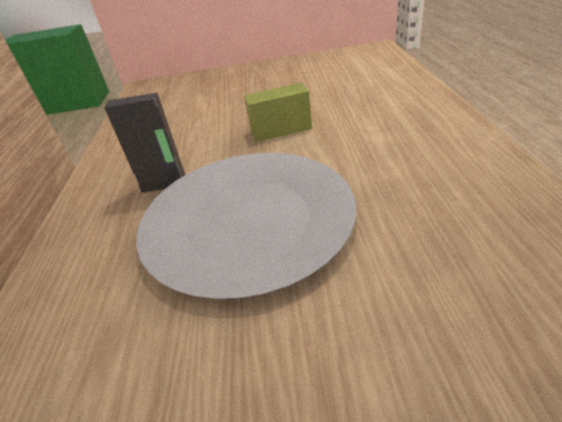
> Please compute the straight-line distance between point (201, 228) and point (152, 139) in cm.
14 cm
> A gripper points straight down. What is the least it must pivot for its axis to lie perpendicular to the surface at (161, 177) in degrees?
90°
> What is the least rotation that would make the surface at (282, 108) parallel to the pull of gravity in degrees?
0°
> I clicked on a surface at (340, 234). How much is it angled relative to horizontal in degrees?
14°
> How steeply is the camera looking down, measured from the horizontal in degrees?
39°
